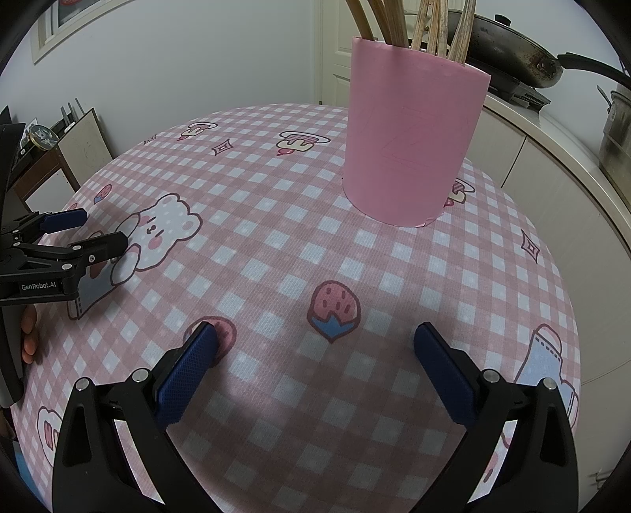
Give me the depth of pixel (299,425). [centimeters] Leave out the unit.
9
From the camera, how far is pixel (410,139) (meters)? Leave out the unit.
0.10
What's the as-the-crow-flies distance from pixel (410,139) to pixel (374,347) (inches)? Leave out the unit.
4
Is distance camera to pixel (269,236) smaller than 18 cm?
Yes
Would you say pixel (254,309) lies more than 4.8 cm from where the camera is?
Yes
